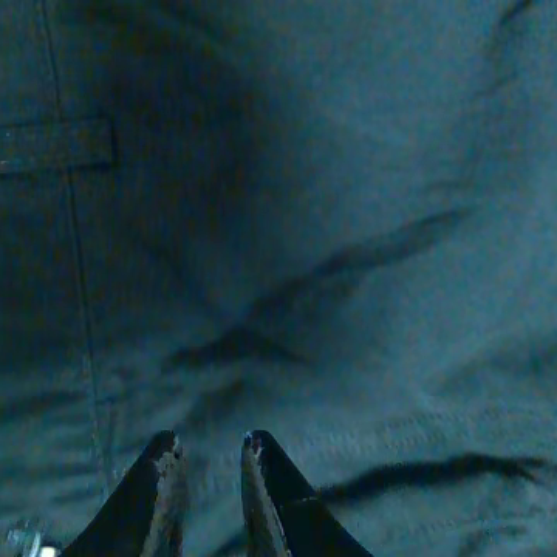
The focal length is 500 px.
[request] In image terms, is the garment at pixel 314,222 left of the end effector?
[reply] No
[request] What's the range from the camera to the garment at pixel 314,222 (millimeters)?
[reply] Its depth is about 160 millimetres.
